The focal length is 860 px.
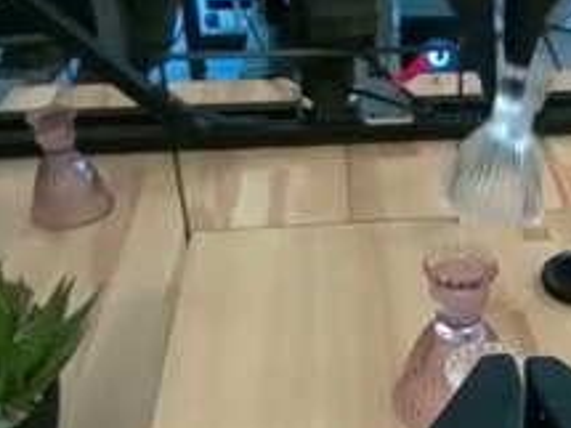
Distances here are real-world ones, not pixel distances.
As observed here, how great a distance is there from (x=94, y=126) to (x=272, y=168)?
0.635ft

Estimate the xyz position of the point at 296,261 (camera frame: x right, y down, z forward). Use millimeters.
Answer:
(10, 34, 619)

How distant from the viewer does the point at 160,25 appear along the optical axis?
6.185 ft

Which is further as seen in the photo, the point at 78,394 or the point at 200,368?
the point at 78,394

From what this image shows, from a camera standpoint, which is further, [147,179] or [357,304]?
[147,179]

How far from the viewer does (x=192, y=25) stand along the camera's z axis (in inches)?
72.72

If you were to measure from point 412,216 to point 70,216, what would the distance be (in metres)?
0.290

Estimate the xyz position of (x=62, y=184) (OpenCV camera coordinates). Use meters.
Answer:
(-0.182, -0.023, 0.779)

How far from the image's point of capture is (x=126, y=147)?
35.34 inches

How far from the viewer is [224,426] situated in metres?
0.480

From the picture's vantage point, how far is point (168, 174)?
851mm

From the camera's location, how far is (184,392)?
510 millimetres

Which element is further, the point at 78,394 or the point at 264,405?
the point at 78,394

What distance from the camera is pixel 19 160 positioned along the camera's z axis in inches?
35.43

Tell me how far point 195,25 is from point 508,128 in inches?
56.11

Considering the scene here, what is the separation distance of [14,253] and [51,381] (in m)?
0.274

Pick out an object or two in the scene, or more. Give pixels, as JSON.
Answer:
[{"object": "held glass", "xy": [500, 171]}]

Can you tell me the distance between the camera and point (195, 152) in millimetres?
889
